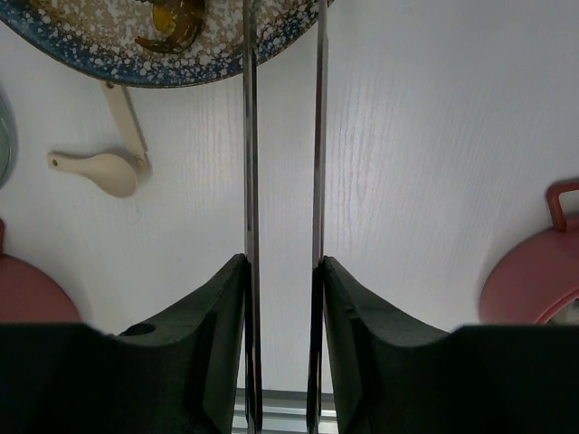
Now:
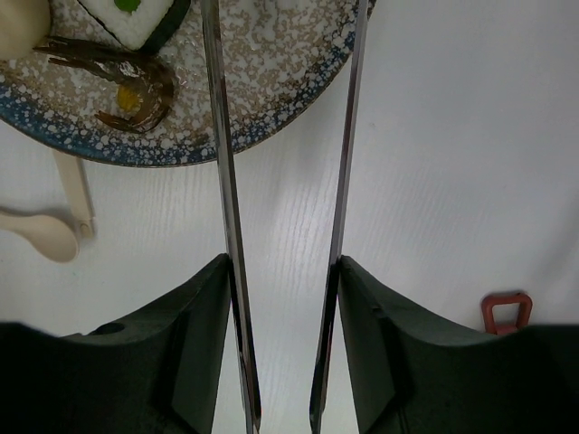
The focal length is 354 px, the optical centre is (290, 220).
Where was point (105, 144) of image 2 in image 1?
[148, 69]
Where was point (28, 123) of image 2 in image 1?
[77, 59]
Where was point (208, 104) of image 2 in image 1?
[239, 12]
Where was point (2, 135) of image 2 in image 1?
[56, 81]
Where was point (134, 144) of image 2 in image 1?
[174, 65]
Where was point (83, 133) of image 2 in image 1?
[127, 62]
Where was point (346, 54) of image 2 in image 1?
out of view
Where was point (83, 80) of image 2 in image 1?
[119, 9]
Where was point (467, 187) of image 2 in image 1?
[519, 62]
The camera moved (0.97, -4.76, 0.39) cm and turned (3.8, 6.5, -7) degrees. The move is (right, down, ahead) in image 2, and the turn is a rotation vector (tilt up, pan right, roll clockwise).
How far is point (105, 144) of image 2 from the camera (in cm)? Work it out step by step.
Same point in image 1: (148, 69)
Lens distortion: small
Without the rotation = (148, 69) rotated by (-3.8, -6.5, 7) degrees = (123, 70)
Parallax in y = 70 - 144 = -74 px
Pixels from centre = 70 - 220 = -150 px
Depth = (focal length * move down - pixels from centre * move ahead) / parallax = (354 * (-4.76) - (-150) * 0.39) / (-74) = (-1685.04 - (-58.5)) / (-74) = -1626.54 / (-74) = 22.0 cm
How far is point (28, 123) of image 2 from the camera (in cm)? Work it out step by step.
Same point in image 1: (77, 59)
Lens distortion: small
Without the rotation = (77, 59) rotated by (-3.8, -6.5, 7) degrees = (48, 48)
Parallax in y = 48 - 123 = -75 px
Pixels from centre = 48 - 220 = -172 px
Depth = (focal length * move down - pixels from centre * move ahead) / parallax = (354 * (-4.76) - (-172) * 0.39) / (-75) = (-1685.04 - (-67.08)) / (-75) = -1617.96 / (-75) = 21.6 cm
